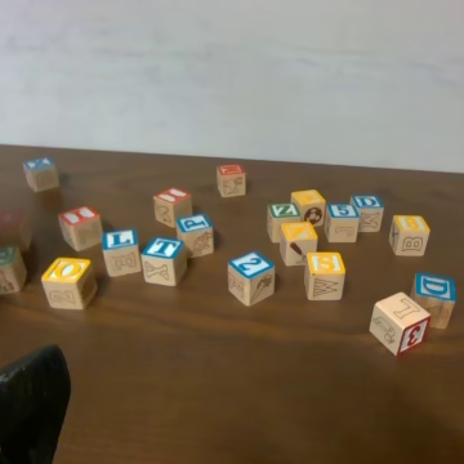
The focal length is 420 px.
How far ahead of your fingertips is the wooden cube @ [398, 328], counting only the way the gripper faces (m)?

0.173m ahead.

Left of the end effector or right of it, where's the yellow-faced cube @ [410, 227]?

The yellow-faced cube @ [410, 227]? right.

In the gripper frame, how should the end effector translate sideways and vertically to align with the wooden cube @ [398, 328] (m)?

Move the gripper 0.087m right and 0.118m down.

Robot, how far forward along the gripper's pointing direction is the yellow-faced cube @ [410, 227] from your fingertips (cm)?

It's 30.1cm.

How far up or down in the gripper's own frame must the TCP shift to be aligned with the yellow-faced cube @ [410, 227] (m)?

Shift 0.095m down.

